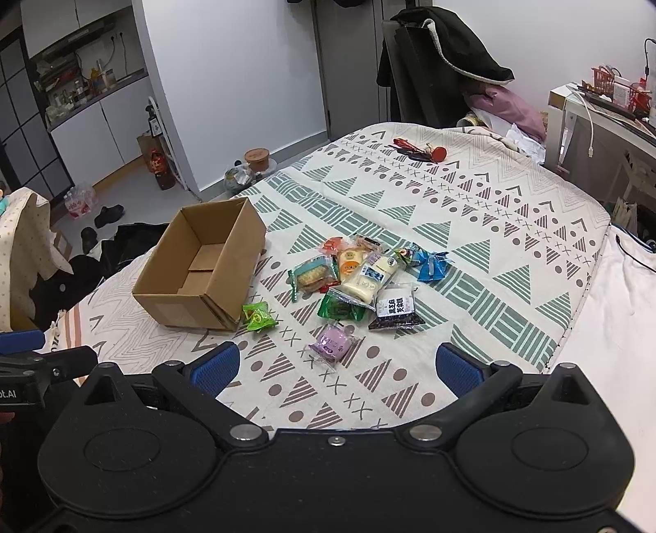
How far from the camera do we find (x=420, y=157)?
2.276 feet

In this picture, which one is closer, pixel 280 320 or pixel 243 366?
pixel 243 366

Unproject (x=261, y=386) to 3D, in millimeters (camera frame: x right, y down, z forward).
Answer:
(-93, 144, 352)

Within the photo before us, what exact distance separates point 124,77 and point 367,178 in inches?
107.33

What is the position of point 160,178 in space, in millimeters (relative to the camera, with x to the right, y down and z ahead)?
(-1100, -571, 1634)

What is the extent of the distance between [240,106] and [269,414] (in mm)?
1528

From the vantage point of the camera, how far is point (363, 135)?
809mm

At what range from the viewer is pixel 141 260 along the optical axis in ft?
1.826

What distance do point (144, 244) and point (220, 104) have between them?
0.803 meters

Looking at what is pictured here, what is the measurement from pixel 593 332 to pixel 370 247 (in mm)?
391

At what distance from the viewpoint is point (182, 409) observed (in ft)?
0.212

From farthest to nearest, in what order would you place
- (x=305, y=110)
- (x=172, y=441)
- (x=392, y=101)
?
(x=305, y=110) → (x=392, y=101) → (x=172, y=441)

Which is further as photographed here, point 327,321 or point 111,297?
point 111,297

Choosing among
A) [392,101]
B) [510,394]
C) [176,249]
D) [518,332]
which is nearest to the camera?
[510,394]

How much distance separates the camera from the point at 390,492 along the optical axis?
41 millimetres

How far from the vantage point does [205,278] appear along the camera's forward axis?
506mm

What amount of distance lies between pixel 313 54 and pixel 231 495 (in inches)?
75.51

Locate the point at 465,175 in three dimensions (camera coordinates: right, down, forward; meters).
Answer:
(0.291, -0.214, 0.624)

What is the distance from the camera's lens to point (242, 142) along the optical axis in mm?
1514

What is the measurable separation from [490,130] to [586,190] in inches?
18.78

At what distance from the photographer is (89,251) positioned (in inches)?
52.71

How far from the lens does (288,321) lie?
0.424 metres

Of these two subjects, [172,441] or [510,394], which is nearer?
[172,441]
